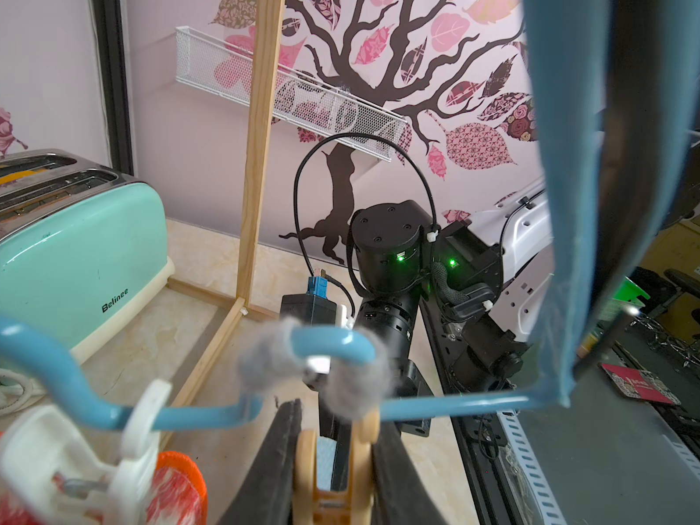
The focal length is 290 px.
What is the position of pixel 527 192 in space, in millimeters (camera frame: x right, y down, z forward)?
(190, -72, 332)

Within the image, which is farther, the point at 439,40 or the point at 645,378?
the point at 645,378

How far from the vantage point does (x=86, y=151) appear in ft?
1.787

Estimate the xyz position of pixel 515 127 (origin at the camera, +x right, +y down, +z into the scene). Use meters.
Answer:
(0.345, -0.268, 0.641)

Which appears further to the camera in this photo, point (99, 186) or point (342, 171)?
point (342, 171)

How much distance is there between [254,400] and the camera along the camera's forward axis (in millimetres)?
75

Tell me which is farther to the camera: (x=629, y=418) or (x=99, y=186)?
(x=629, y=418)

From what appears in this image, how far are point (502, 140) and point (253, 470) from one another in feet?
2.441

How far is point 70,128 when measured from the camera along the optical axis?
1.626ft

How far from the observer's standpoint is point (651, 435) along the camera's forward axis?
637mm

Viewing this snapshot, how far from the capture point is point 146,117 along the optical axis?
605 mm

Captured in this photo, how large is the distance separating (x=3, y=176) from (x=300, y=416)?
46.7 cm

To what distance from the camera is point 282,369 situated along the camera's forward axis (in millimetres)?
68

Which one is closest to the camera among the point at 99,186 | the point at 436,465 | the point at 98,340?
the point at 99,186

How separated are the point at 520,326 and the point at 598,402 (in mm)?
387

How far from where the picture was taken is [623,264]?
85 mm

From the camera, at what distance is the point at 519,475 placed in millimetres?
470

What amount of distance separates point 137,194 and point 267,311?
0.875ft

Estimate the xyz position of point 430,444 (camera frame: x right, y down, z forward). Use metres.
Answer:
(0.118, 0.255, 0.462)

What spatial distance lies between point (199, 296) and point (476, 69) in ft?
2.164

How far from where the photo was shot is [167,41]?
53.2 cm

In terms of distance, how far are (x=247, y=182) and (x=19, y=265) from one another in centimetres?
24.2

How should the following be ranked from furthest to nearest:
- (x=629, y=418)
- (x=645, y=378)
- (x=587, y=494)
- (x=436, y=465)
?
(x=645, y=378)
(x=629, y=418)
(x=587, y=494)
(x=436, y=465)
